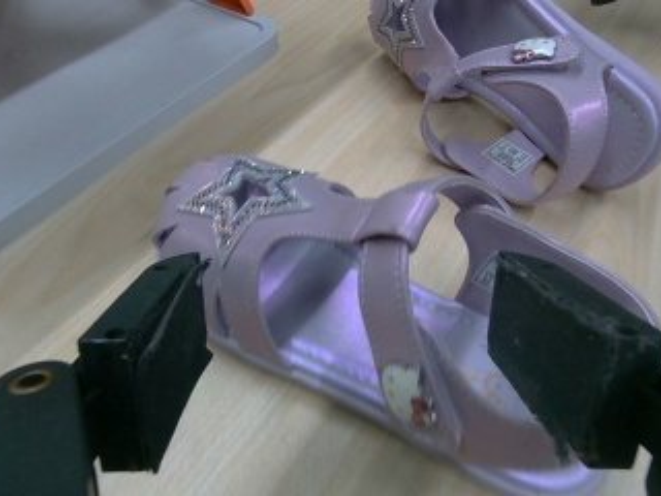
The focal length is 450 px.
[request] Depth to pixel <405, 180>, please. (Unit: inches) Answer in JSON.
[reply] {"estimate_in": 8.9}
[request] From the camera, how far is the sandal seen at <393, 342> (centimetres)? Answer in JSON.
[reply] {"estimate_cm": 11.1}
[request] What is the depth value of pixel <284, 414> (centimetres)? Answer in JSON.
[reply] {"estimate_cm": 15.4}
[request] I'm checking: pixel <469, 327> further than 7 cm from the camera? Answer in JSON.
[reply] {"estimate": true}
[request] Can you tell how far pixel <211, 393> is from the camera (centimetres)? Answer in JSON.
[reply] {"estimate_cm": 15.8}
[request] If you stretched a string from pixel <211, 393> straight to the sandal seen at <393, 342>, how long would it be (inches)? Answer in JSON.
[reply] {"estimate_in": 3.1}
